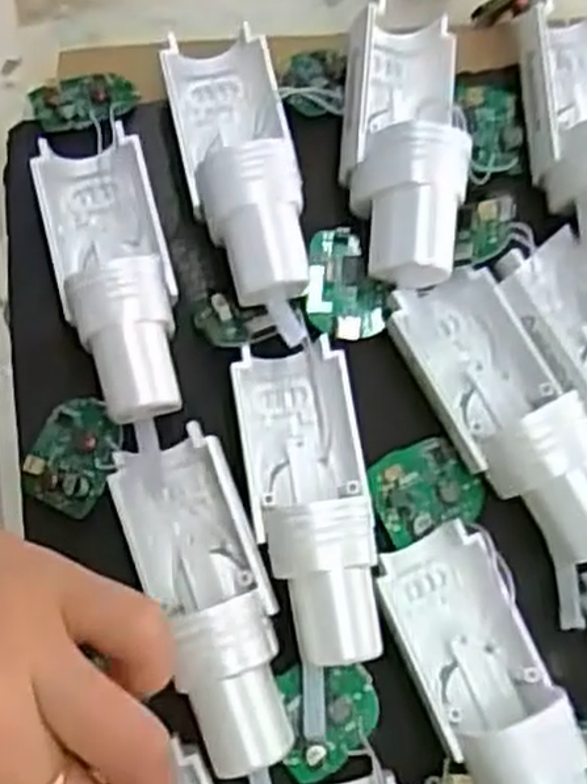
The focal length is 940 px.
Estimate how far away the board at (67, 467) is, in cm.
28.3
